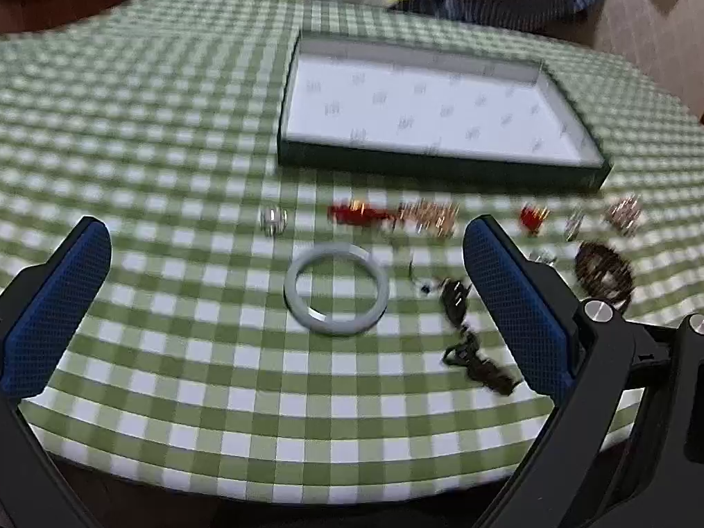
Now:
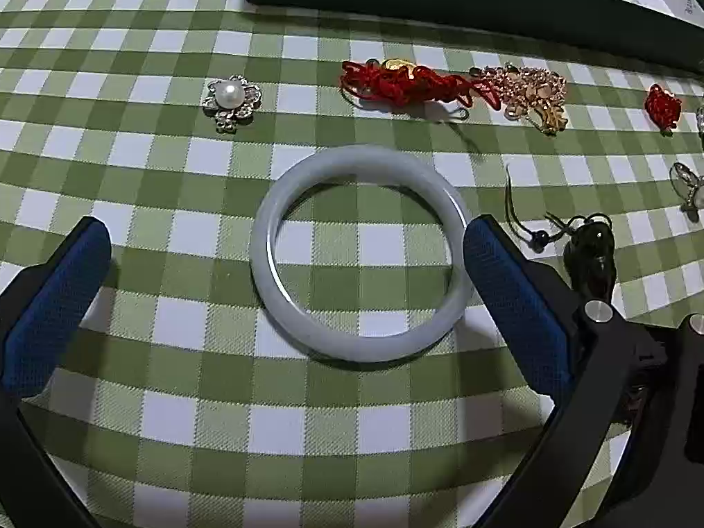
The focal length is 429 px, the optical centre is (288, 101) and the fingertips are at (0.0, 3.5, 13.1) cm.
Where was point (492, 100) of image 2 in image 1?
[408, 221]
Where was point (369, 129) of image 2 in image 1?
[340, 235]
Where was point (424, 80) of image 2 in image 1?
[369, 213]
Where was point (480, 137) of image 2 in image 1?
[399, 239]
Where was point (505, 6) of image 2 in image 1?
[428, 167]
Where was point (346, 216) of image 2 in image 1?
[327, 275]
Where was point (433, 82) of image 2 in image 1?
[374, 214]
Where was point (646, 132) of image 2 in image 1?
[516, 234]
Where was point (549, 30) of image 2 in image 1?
[457, 176]
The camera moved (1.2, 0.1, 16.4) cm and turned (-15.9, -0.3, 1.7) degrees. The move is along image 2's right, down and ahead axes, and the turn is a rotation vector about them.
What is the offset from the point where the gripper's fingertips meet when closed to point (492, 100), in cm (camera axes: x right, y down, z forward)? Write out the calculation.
Same point in image 1: (408, 221)
Lens distortion: noticeable, but triangulation still works here
Without the rotation = (408, 221) rotated by (15.9, 0.3, -1.7) degrees = (408, 96)
Disparity in x = 408 - 492 = -84 px
Pixels from centre = 408 - 288 = 120 px
Depth = (focal length * move right - pixels from centre * move ahead) / disparity = (429 * 1.2 - 120 * 16.4) / (-84) = (514.8 - 1968) / (-84) = -1453.2 / (-84) = 17.3 cm
Right of the camera ~ 8.9 cm
Down from the camera ~ 0.0 cm
From the fingertips = (right, down, depth) - fingertips = (8.9, 0.0, 17.3) - (0.0, 3.5, 13.1) = (8.9, -3.5, 4.2) cm
Would closing now pinch that exact spot? no
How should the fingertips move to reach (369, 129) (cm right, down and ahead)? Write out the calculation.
Same point in image 1: (340, 235)
Lens distortion: too large to triangulate
Estimated depth ~ 15.4 cm
Right of the camera = (x - centre x) * depth / focal length = (369 - 288) * 15.4 / 429 = 2.9 cm
Down from the camera = (y - centre y) * depth / focal length = (129 - 101) * 15.4 / 429 = 1.0 cm
From the fingertips = (right, down, depth) - fingertips = (2.9, 1.0, 15.4) - (0.0, 3.5, 13.1) = (2.9, -2.5, 2.3) cm
Would closing now pinch that exact spot? no
